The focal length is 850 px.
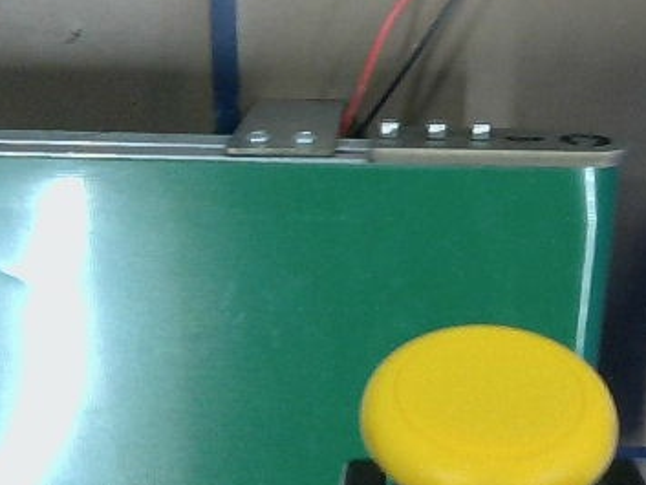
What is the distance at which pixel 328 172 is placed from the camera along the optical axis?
0.265 metres

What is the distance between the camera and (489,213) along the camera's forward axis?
0.264 metres

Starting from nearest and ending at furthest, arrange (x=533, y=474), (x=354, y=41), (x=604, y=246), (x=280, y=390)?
1. (x=533, y=474)
2. (x=604, y=246)
3. (x=280, y=390)
4. (x=354, y=41)

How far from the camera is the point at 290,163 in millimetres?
265

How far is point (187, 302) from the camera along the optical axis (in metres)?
0.288

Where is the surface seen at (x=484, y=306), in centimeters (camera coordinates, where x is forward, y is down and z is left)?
(27.8, 2.1, -5.3)

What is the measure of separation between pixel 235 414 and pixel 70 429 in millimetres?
58

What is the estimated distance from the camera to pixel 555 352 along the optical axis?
149 millimetres

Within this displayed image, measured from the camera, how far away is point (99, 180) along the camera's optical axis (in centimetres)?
27.5

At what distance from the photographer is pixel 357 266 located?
27.7 centimetres

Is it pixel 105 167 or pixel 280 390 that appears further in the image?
pixel 280 390

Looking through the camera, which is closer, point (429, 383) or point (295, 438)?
point (429, 383)

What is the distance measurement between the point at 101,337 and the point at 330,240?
0.085m

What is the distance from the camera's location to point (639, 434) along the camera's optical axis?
1.211 feet

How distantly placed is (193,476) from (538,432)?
203 mm

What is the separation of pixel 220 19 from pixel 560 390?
0.733ft

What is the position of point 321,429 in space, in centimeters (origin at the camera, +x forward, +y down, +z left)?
(30.2, 6.5, 0.0)

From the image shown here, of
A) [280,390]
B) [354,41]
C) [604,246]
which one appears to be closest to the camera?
[604,246]

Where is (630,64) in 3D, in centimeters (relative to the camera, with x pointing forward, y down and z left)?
(30.9, -6.7, -11.6)

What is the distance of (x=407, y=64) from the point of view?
1.019 feet

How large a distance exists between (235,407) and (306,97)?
118 millimetres

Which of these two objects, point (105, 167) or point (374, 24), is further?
point (374, 24)

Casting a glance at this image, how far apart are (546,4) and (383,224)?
0.109 meters
